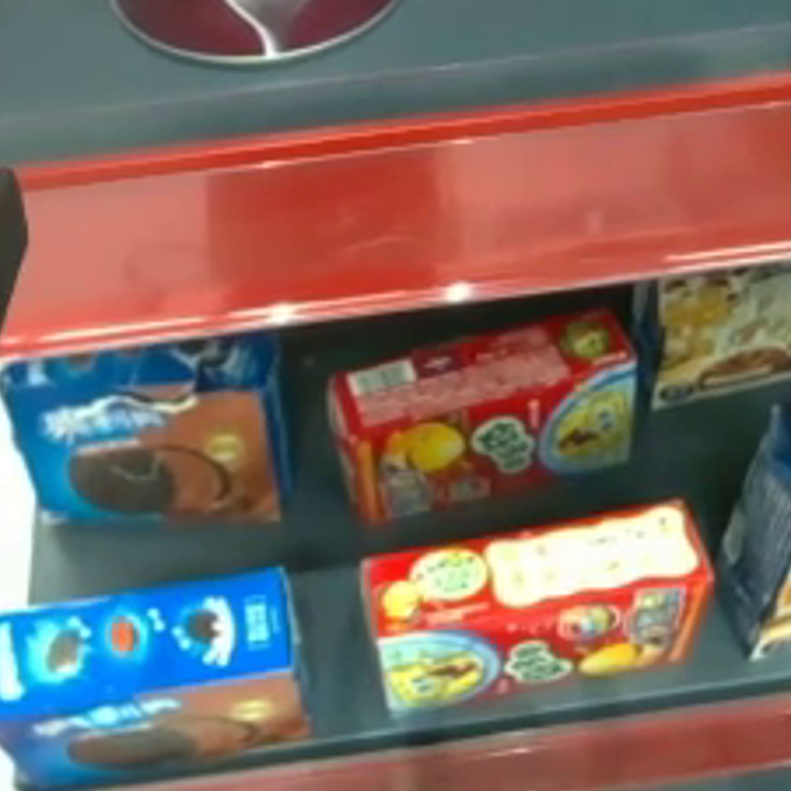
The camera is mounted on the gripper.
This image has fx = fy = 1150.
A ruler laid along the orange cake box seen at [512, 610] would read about 0.132 m.
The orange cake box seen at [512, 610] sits 0.439 m from the camera.
